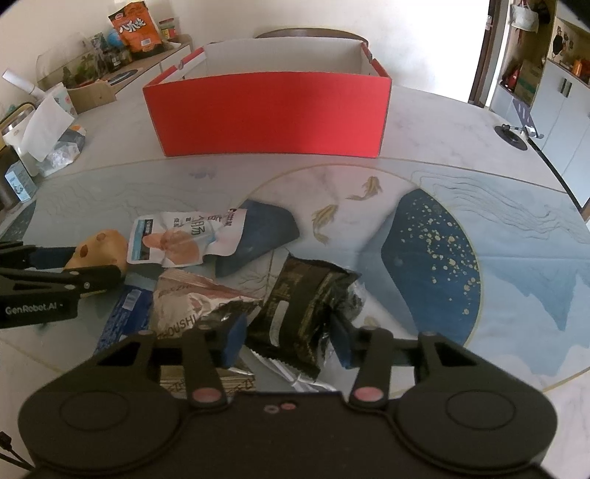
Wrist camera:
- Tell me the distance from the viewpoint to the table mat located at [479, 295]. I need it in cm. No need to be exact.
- 20 cm
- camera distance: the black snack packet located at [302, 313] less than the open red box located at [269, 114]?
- yes
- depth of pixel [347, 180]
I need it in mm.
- 288 mm
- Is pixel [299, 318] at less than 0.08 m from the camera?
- no
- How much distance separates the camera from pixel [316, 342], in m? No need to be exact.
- 0.13 m
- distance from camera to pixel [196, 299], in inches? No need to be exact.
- 6 in
